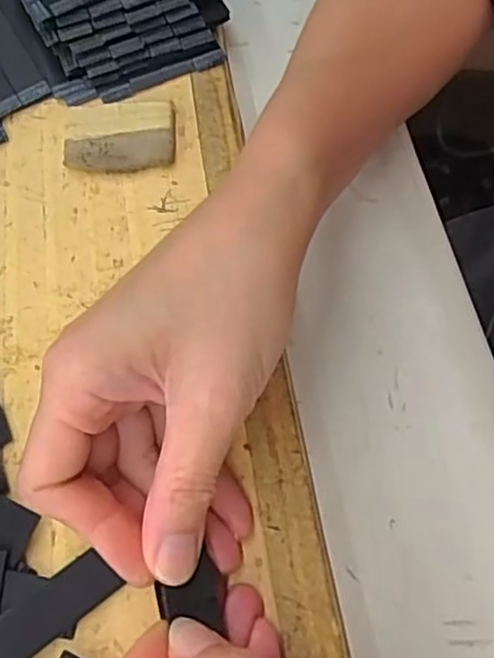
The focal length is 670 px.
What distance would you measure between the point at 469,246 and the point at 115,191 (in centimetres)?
26.3

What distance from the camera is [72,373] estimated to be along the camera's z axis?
0.681 ft

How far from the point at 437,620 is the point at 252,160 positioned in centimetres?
17.3

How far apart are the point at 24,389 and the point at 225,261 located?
116 mm

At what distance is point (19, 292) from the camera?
29.2 cm

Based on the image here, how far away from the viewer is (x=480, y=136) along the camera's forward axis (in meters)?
1.194

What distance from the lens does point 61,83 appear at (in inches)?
13.04

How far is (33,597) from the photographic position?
0.242 m

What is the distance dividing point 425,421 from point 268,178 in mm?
120

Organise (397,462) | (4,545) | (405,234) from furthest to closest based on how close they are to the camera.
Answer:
(405,234), (397,462), (4,545)

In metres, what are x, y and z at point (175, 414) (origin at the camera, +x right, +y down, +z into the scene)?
(-0.023, 0.026, 0.215)

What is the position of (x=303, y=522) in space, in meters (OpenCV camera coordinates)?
(0.020, 0.068, 0.256)

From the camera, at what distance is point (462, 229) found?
0.490 m

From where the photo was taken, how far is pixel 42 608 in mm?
241

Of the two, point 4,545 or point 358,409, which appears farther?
point 358,409

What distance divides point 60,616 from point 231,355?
0.114 meters

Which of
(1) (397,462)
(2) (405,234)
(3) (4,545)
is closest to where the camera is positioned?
(3) (4,545)

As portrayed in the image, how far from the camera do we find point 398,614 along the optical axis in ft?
0.841

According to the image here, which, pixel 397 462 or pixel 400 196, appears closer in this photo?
pixel 397 462

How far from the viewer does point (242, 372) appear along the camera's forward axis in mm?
211

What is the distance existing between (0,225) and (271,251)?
0.156 meters

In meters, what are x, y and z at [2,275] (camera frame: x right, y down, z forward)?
(-0.111, -0.024, 0.296)

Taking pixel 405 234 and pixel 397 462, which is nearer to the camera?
pixel 397 462
